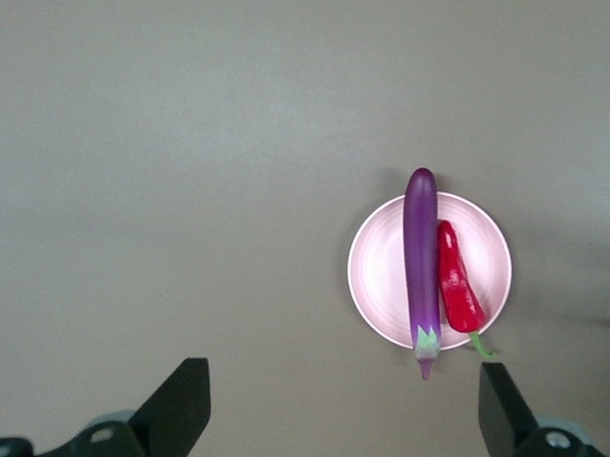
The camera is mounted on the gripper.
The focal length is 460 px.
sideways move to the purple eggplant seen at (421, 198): right by 0.063m
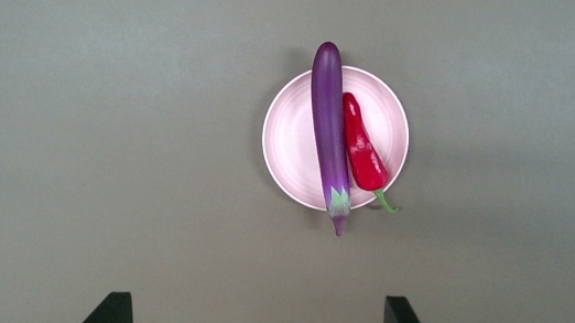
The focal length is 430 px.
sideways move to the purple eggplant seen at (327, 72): right by 0.062m
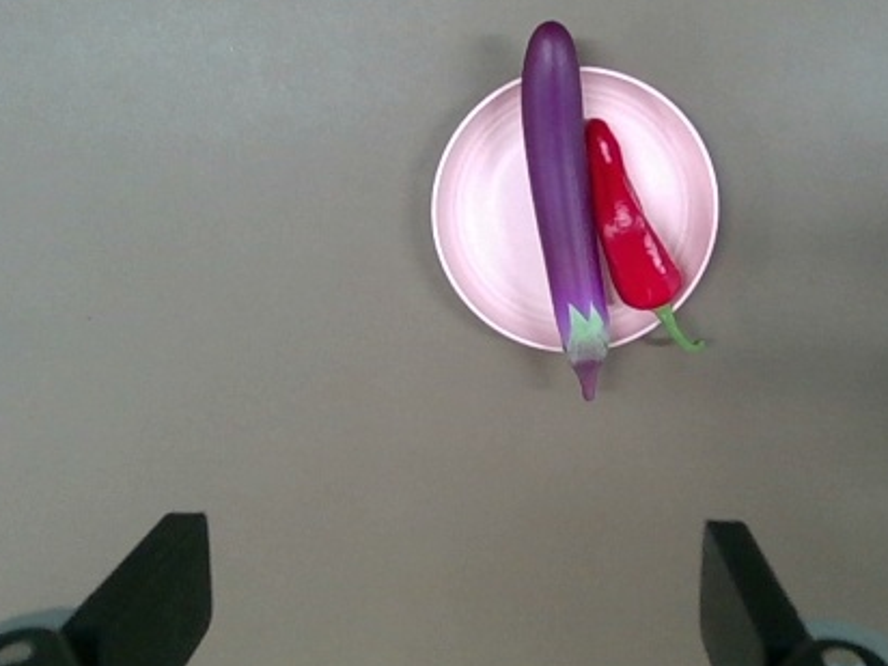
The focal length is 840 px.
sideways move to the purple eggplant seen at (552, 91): right by 0.037m
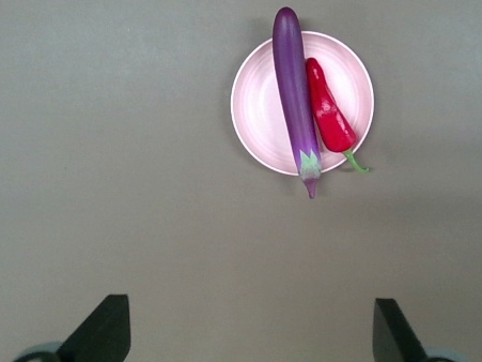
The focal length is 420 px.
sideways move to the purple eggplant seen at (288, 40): right by 0.022m
